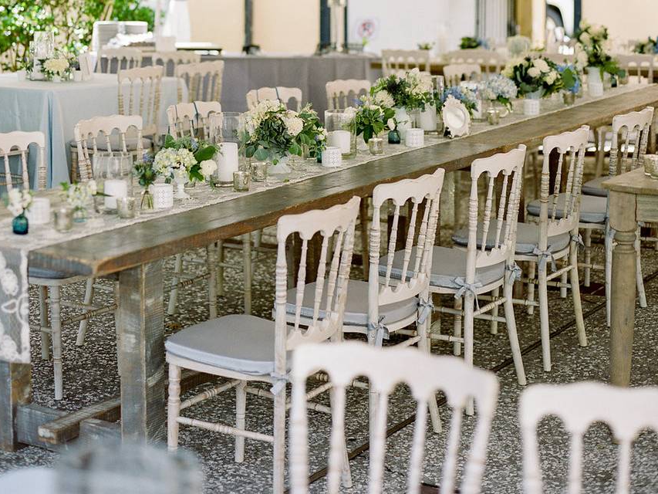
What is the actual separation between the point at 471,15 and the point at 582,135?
9.22 metres

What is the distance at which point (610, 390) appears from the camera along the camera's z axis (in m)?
1.70

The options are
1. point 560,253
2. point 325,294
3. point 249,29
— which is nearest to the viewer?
point 325,294

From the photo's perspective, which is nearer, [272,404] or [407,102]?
[272,404]

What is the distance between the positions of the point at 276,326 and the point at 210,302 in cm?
160

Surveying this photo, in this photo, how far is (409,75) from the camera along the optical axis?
4.90 m

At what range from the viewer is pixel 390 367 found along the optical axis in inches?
73.6

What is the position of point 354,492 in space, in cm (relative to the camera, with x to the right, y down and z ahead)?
(7, 70, 321)

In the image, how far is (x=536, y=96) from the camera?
6129mm

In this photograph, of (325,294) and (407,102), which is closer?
(325,294)

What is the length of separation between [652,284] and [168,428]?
3.15 m

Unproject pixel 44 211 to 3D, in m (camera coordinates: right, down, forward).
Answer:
(-0.81, -0.10, 3.18)

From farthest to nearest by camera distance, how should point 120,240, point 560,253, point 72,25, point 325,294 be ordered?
point 72,25
point 560,253
point 325,294
point 120,240

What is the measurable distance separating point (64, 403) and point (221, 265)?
1210 millimetres

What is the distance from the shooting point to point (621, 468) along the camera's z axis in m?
1.77

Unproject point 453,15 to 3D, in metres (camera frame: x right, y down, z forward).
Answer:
(1.46, -2.71, 13.16)

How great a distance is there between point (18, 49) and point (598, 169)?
707 cm

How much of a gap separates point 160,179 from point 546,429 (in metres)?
1.50

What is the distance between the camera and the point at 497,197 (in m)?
5.76

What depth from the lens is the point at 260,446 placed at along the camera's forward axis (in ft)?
11.6

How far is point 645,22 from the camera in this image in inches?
490

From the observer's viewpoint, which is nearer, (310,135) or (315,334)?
(315,334)

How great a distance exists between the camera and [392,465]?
3.38 m
